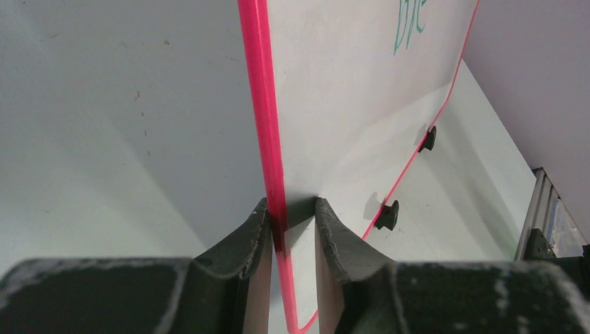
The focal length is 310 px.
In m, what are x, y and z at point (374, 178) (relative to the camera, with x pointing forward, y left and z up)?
(0.233, -0.061, -0.009)

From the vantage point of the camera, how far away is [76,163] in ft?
0.62

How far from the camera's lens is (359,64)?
0.14m

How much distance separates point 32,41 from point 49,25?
18mm

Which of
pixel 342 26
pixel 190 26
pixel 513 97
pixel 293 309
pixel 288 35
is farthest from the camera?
pixel 513 97

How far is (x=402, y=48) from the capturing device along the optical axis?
0.586ft

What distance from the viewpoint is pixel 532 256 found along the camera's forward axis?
1.550ft

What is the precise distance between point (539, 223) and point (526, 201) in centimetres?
4.4

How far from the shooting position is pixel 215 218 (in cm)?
22.6

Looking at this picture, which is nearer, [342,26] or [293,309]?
[342,26]

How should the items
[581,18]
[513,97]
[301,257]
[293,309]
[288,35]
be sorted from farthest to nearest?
[513,97] > [581,18] > [293,309] > [301,257] > [288,35]

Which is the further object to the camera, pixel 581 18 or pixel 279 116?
pixel 581 18

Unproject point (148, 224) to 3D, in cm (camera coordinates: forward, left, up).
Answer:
(20.0, 9.6, -3.8)

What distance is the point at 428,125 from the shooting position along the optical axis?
372 millimetres

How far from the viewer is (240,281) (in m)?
0.05

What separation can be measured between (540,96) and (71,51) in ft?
2.49

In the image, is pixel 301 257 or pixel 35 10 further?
pixel 35 10

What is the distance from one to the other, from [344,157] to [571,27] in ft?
2.10

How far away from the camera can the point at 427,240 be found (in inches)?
14.08

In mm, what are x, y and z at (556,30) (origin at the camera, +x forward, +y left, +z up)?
(544, -476, 249)

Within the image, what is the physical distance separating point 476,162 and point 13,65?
0.57 meters

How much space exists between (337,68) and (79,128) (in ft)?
0.57

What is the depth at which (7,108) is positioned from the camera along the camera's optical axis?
179 millimetres
